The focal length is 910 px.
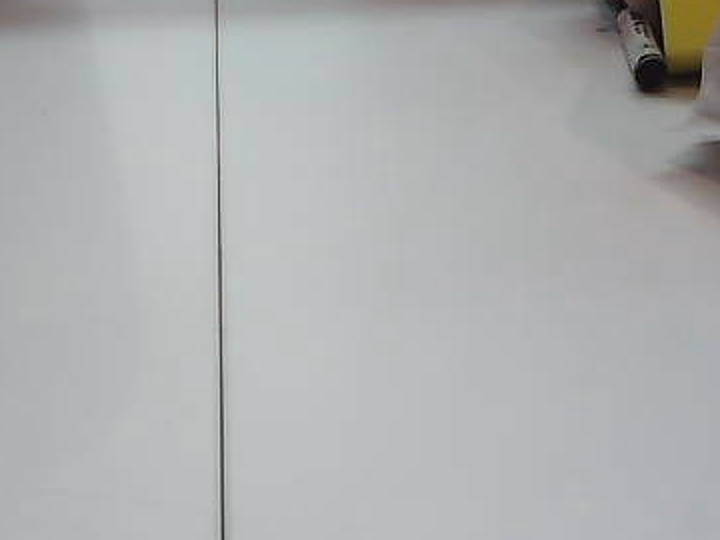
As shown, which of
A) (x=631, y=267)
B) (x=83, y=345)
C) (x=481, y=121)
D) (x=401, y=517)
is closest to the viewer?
(x=401, y=517)

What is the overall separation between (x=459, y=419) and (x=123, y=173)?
20.8 centimetres

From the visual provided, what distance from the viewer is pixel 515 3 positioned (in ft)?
1.902

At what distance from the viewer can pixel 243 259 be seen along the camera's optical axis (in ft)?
1.164

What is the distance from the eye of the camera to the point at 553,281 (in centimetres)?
34.5

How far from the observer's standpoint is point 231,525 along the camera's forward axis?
0.248 meters

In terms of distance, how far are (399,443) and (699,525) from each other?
0.085 meters

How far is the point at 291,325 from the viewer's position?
0.322m

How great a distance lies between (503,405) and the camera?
11.40 inches

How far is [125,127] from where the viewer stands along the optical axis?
0.447 metres

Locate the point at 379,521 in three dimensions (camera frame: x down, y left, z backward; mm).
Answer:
(70, -5, -251)

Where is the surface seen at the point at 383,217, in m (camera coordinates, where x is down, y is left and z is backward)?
(-0.022, -0.009, -0.382)

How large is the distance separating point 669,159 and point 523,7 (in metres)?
0.196

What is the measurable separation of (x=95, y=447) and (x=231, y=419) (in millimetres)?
43

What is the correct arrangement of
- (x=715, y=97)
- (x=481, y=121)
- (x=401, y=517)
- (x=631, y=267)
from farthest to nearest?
(x=481, y=121), (x=715, y=97), (x=631, y=267), (x=401, y=517)

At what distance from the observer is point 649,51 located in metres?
0.483

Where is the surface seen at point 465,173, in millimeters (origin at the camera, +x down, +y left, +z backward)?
(-43, -46, -410)

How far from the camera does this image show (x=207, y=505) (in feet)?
0.834

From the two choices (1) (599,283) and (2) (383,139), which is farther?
(2) (383,139)

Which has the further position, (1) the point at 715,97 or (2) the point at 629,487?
(1) the point at 715,97

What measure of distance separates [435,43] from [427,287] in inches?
9.18

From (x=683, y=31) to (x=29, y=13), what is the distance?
1.270 feet

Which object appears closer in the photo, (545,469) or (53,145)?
(545,469)
